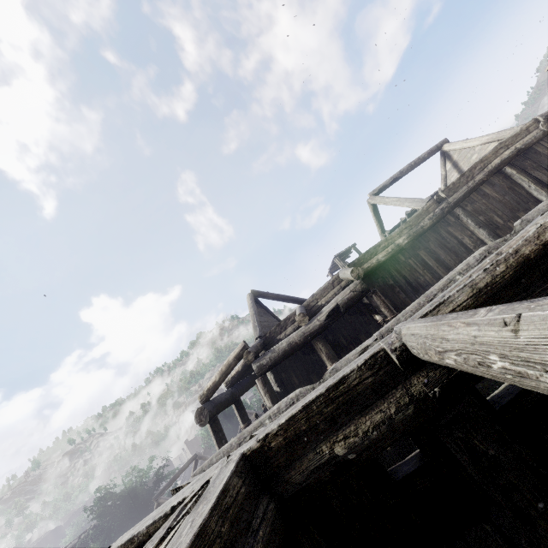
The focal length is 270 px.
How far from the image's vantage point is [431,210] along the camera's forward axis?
423 inches

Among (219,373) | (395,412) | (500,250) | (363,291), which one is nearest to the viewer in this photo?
(395,412)

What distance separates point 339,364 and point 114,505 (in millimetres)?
41085

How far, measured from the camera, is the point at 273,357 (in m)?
8.84

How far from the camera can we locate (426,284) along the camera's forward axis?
10234 mm

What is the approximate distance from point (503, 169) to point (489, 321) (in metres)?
12.4

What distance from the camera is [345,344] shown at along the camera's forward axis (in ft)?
34.4

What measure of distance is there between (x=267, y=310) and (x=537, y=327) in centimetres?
1705

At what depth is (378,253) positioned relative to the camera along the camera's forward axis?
10.9 meters

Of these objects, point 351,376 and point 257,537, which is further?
point 351,376

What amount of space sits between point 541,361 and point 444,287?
4372 millimetres

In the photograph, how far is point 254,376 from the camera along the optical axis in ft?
47.4

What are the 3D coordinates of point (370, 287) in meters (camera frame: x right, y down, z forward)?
(3.76, 0.52, 10.70)

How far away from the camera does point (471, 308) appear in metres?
2.87

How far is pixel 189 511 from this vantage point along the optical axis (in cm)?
240

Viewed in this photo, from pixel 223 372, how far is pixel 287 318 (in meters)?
3.32

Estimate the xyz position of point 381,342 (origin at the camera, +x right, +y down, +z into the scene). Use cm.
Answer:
(121, 77, 310)

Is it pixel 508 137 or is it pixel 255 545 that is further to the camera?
pixel 508 137

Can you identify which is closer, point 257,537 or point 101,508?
point 257,537

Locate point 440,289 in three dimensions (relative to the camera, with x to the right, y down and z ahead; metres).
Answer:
(3.03, 0.29, 4.99)

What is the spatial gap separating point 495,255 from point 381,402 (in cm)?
206

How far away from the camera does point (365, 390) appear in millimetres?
2984

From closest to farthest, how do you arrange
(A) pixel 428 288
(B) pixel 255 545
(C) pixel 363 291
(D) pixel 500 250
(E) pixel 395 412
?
(B) pixel 255 545 → (E) pixel 395 412 → (D) pixel 500 250 → (C) pixel 363 291 → (A) pixel 428 288
